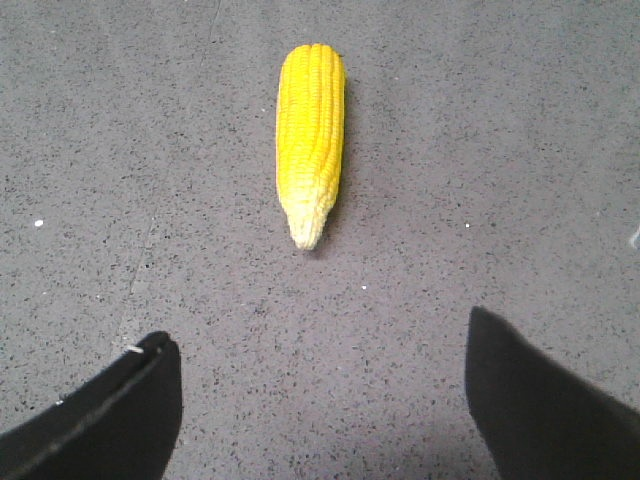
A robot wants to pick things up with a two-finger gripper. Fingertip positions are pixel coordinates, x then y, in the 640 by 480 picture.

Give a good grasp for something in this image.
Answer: [[264, 151], [356, 152]]

